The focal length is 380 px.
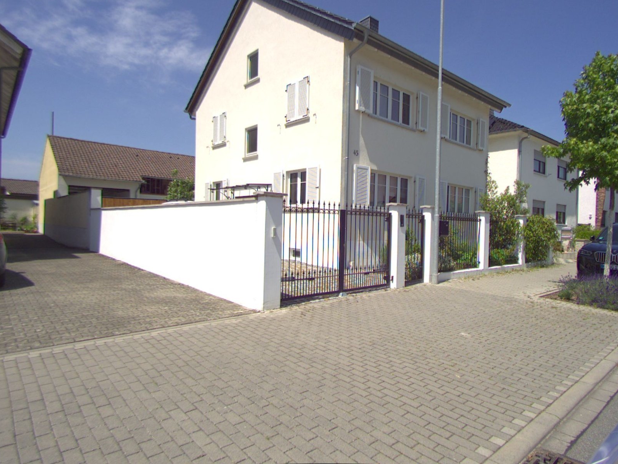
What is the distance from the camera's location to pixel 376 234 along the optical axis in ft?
40.3

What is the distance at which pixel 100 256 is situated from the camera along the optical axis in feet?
45.2

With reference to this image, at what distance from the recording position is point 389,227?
27.7 ft

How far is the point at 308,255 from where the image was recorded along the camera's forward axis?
12.4 m

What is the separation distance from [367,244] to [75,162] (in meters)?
21.4

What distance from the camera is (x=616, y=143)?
7.54 metres

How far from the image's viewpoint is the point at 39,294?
23.2 ft

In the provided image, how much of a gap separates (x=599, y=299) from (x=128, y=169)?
1055 inches

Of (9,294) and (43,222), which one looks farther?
(43,222)

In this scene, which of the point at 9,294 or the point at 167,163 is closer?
the point at 9,294

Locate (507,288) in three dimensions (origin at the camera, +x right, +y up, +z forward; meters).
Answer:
(4.63, -1.27, 8.72)

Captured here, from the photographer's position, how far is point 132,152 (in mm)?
29643

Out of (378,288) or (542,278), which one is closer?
(378,288)

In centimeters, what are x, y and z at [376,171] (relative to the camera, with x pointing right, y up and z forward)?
(222, 191, 1240)

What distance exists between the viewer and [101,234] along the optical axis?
47.9ft

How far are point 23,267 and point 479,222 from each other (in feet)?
41.3

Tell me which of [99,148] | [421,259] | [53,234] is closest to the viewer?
[421,259]

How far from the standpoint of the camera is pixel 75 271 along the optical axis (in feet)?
32.7

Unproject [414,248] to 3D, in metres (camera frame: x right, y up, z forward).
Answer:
(3.14, -0.47, 11.22)

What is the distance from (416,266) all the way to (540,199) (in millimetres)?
16615

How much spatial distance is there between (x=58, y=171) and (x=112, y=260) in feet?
46.1

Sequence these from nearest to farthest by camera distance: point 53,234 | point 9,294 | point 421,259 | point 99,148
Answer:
point 9,294 < point 421,259 < point 53,234 < point 99,148

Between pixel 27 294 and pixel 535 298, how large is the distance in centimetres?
966
